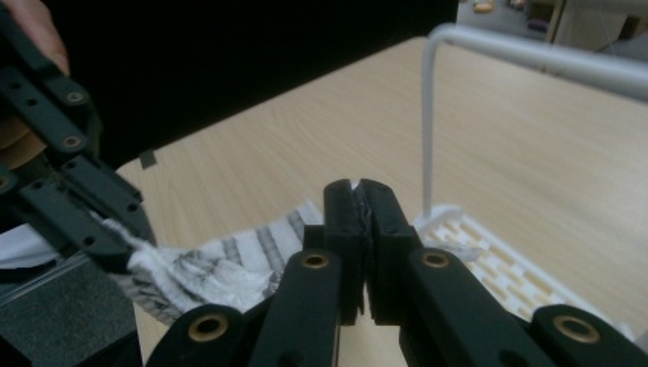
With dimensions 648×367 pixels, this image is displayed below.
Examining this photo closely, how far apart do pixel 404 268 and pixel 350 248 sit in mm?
13

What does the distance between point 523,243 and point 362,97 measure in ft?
1.020

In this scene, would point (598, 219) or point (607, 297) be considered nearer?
point (607, 297)

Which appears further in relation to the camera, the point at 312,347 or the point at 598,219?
the point at 598,219

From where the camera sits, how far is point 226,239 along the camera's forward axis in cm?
34.0

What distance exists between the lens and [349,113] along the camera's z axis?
18.99 inches

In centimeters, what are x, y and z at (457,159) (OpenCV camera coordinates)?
(15.3, -2.7, 37.9)

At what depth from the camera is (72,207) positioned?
10.3cm

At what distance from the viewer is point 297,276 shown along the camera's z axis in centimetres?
6.4

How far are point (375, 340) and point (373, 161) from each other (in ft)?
0.684

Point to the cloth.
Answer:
(222, 271)

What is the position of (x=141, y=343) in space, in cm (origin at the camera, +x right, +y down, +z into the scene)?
(-15.5, 13.6, 28.1)

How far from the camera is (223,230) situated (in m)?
0.358

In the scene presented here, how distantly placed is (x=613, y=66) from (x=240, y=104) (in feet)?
3.550

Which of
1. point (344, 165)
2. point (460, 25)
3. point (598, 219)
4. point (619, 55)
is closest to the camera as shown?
point (598, 219)

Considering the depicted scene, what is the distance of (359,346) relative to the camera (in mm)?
250

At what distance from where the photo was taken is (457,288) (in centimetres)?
6.1

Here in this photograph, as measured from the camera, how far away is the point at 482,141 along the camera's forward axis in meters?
0.394
